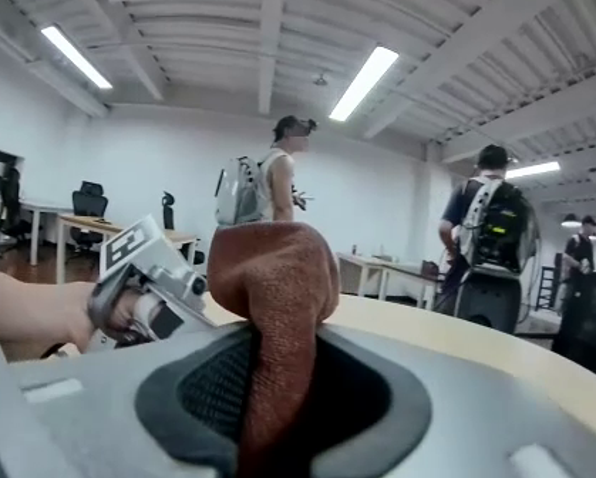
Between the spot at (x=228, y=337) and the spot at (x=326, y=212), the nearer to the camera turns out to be the spot at (x=228, y=337).
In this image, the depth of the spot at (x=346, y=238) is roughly 12 feet.
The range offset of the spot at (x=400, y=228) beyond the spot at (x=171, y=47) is 6 feet.
